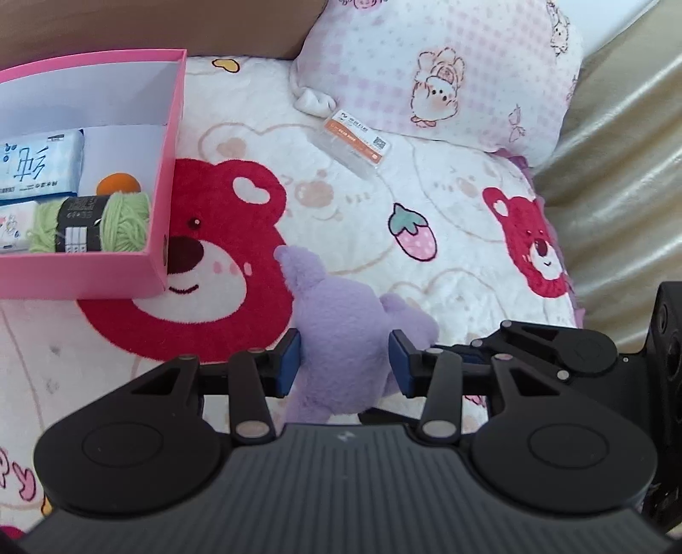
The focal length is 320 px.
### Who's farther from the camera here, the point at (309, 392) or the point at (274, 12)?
point at (274, 12)

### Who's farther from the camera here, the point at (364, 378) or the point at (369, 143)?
point at (369, 143)

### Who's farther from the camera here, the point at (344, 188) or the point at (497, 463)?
point at (344, 188)

